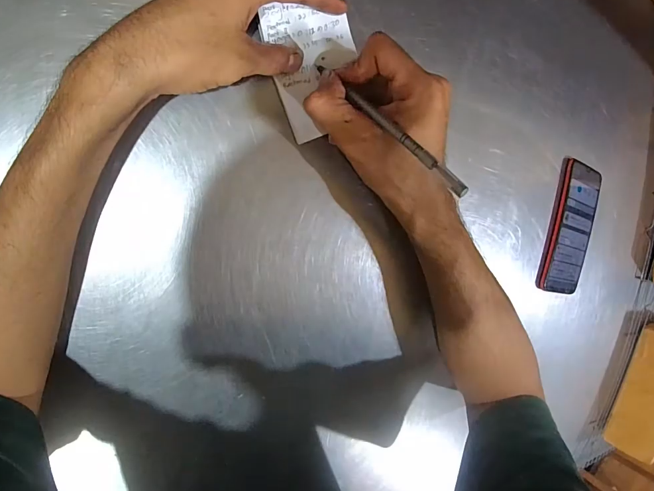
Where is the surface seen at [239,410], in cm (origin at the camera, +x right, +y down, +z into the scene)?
(-7.5, 14.5, 33.1)

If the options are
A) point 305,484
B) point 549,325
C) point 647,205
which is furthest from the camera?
point 647,205

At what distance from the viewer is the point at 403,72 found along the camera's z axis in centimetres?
24.3

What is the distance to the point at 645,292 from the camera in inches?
22.51

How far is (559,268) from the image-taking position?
438 mm

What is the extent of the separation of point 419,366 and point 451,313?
89 millimetres

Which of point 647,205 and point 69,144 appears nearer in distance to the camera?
point 69,144

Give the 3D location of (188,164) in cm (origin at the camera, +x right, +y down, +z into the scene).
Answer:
(-9.9, -5.7, 27.6)

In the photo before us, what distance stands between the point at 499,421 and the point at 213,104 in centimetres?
35.9

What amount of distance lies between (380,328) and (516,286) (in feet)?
0.587

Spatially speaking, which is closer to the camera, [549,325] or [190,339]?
[190,339]

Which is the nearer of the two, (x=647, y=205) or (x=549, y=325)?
(x=549, y=325)

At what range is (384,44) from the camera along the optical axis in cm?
23.9

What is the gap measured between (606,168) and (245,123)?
0.472 metres

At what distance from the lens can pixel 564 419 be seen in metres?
0.525

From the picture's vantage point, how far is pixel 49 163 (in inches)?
6.64

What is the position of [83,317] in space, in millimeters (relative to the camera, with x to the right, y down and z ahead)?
(-183, 57, 265)

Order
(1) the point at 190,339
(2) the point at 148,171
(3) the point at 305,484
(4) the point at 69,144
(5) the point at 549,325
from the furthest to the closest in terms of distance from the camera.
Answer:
(5) the point at 549,325 → (3) the point at 305,484 → (1) the point at 190,339 → (2) the point at 148,171 → (4) the point at 69,144

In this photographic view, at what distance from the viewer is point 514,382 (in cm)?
33.7

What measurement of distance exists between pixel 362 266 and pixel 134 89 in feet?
0.758

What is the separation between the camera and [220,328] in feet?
1.018

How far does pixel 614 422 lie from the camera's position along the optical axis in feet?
1.887

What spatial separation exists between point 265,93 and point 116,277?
0.580ft
